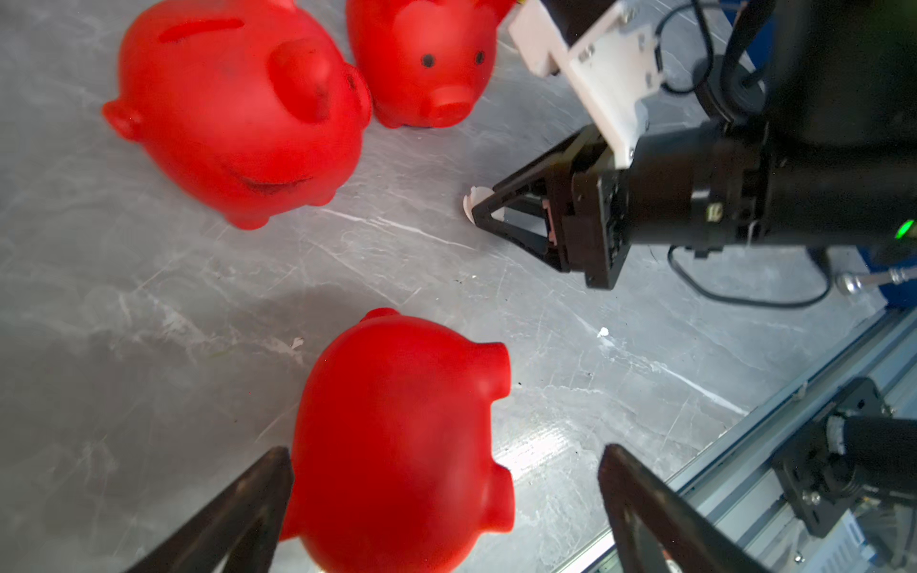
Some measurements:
To aim at the glossy red plastic piggy bank near x=402, y=486, must I shift up or down in what my camera sees?
Answer:
Down, in the image.
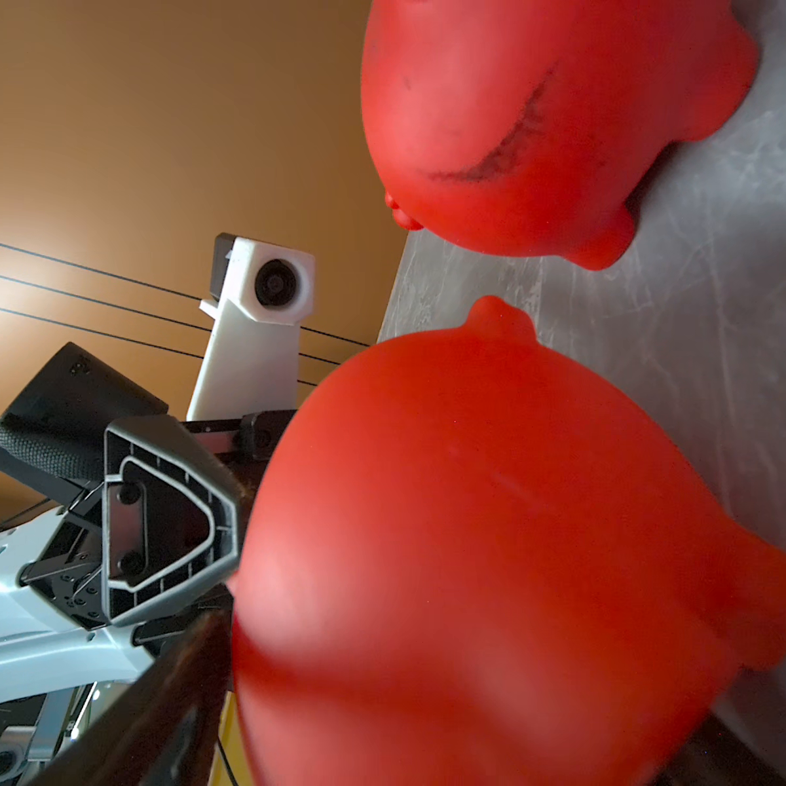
To aim at the red plastic piggy bank near x=524, y=102, must I shift up or down in what my camera sees?
Answer:
Up, in the image.
